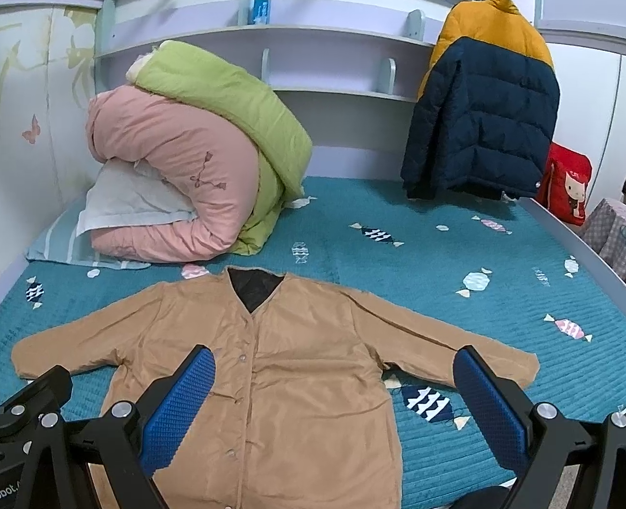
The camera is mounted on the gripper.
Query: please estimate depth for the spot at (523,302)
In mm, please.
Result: Approximately 643 mm.
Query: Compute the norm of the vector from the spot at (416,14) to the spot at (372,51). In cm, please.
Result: Close to 24.2 cm.
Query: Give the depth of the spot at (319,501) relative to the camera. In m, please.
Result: That's 0.287 m.
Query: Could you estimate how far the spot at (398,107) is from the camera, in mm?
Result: It's about 1087 mm away.
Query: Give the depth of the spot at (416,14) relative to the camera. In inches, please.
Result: Roughly 31.6 in from the viewpoint.
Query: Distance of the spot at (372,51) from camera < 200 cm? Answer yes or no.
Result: Yes
